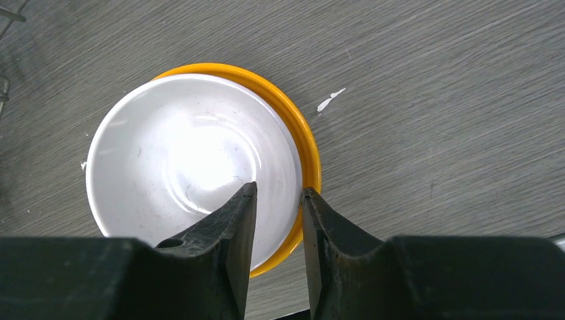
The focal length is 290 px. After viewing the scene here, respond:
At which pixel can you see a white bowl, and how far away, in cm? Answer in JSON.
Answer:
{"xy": [189, 167], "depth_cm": 17.7}

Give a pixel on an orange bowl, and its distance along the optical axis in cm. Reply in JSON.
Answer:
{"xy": [302, 137], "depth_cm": 15.6}

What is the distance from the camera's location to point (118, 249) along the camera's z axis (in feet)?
0.11

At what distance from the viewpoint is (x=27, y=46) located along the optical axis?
271 millimetres

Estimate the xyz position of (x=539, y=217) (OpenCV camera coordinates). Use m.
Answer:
(0.181, 0.040, 0.202)

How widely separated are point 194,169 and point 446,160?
17.8 cm

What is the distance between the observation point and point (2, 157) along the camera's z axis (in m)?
0.29

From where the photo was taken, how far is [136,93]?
14.2cm

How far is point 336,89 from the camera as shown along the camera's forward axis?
0.22m

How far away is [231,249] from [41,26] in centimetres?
31.9

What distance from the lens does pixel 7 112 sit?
0.28 m

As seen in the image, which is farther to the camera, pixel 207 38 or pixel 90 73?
pixel 90 73

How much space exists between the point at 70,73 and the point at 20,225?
164mm

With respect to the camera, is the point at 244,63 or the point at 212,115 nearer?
the point at 212,115

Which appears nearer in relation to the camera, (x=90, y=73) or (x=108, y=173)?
(x=108, y=173)

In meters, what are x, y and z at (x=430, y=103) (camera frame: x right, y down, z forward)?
(0.107, -0.042, 0.210)

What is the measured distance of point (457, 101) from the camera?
0.21 metres

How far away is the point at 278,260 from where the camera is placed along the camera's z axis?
16.3 cm

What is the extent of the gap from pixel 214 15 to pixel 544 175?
27.5 centimetres
